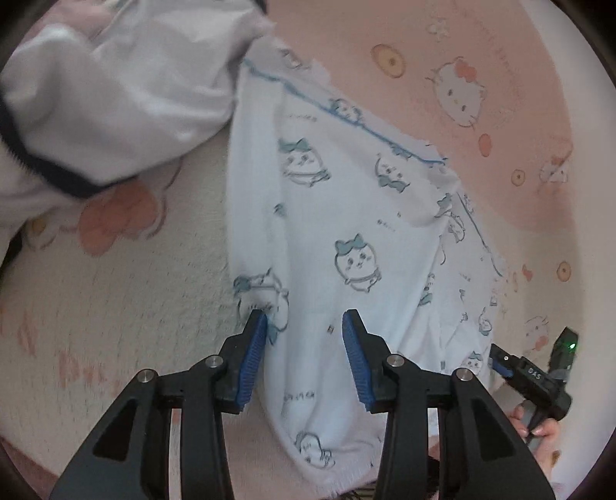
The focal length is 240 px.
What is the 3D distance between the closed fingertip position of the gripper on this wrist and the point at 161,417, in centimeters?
9.3

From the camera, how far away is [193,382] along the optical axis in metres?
0.060

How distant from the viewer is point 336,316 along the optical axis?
0.138 meters

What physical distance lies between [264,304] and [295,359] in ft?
0.117

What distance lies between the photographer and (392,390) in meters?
0.061

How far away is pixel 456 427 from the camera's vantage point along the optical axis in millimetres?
44

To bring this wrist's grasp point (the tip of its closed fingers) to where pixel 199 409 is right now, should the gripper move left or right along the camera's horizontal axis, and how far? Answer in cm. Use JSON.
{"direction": "left", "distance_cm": 2.9}

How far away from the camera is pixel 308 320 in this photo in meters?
0.128

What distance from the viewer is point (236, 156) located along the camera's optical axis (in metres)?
0.139

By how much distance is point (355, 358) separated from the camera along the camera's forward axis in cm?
8.5

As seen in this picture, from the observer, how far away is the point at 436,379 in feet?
0.207

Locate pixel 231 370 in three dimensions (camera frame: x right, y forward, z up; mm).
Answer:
(-24, 69, -38)

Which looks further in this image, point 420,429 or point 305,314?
point 305,314

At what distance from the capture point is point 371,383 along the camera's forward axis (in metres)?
0.065

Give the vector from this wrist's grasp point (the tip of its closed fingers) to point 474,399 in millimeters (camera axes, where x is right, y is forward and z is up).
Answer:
(52, -82, -9)

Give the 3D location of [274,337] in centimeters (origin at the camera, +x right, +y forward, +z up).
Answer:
(-1.6, 11.9, -4.2)

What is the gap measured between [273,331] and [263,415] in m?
0.057

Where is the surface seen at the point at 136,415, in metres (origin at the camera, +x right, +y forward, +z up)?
(-0.049, 0.044, -0.046)

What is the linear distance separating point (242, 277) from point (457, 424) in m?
0.118

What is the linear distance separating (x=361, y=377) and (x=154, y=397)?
6.9 centimetres

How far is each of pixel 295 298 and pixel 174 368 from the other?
0.080 meters
